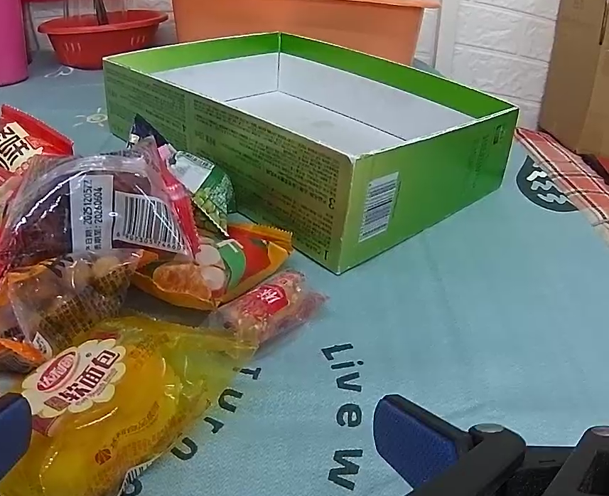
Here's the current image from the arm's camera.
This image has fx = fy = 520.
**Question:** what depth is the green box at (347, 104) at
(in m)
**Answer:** 0.481m

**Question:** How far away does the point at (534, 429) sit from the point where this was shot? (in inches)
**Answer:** 8.0in

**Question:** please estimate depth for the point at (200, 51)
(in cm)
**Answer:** 45.3cm

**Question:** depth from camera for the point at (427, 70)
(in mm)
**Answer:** 719mm

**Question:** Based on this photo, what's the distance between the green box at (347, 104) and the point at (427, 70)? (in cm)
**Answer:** 30.2cm

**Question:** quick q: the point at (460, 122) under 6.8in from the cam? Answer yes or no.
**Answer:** no

